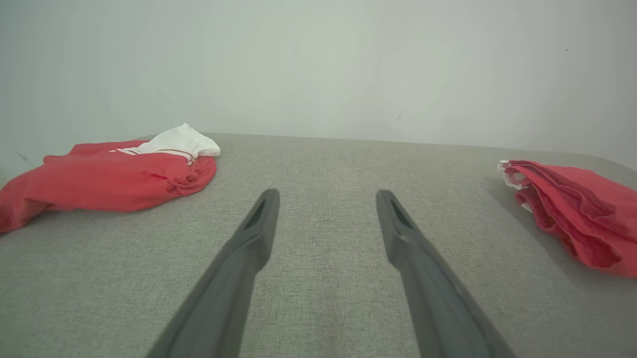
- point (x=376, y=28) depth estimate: 50.8 cm.
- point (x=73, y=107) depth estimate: 57.2 cm.
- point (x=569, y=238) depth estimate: 22.9 cm.
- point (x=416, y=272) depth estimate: 7.1 cm.
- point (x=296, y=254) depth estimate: 21.2 cm.
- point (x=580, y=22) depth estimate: 50.6 cm.
